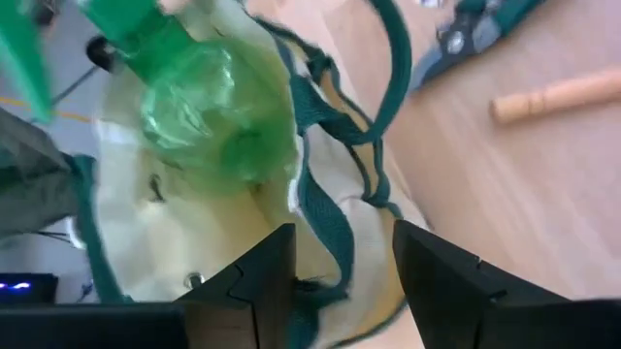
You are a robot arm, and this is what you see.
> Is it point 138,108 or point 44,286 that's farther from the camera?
point 44,286
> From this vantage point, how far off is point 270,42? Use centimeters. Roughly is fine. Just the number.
16
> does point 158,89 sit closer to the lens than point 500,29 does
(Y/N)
Y.
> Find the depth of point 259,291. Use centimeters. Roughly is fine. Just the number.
6
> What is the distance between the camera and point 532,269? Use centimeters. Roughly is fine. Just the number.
18
